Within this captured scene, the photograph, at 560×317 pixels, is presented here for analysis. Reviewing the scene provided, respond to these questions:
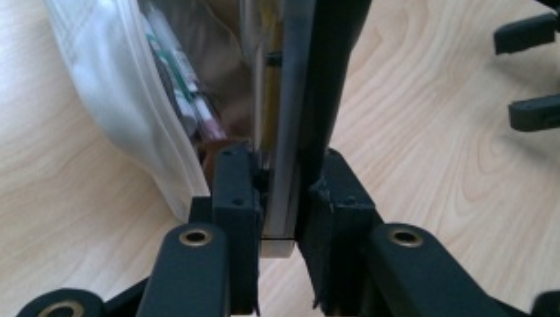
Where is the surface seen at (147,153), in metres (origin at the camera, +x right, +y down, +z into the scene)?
(-0.046, -0.002, 0.133)

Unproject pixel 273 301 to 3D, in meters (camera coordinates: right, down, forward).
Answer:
(-0.003, 0.069, 0.189)

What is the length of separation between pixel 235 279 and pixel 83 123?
7.15 inches

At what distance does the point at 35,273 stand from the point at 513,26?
37.2 centimetres

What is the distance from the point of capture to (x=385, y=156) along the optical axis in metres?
0.265

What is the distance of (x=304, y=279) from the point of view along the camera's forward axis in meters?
0.200

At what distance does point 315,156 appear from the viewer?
83 mm

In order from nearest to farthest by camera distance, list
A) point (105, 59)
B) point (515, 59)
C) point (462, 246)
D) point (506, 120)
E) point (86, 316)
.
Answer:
point (86, 316)
point (105, 59)
point (462, 246)
point (506, 120)
point (515, 59)

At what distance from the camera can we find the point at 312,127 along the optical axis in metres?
0.078

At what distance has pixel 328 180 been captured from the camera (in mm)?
88

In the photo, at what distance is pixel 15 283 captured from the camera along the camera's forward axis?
6.40 inches

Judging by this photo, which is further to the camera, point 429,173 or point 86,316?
point 429,173

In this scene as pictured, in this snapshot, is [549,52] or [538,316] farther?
[549,52]

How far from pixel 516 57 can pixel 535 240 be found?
0.630 ft

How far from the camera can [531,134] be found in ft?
1.030

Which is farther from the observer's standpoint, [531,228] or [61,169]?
[531,228]

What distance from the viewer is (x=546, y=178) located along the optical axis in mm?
289

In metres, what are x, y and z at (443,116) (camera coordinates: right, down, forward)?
(0.117, -0.030, 0.303)

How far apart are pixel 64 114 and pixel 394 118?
0.708 ft

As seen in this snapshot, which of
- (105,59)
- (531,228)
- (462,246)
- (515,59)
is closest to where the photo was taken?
(105,59)

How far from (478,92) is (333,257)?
299 mm

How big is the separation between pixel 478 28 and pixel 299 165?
0.375m

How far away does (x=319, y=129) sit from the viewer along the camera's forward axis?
0.078 meters
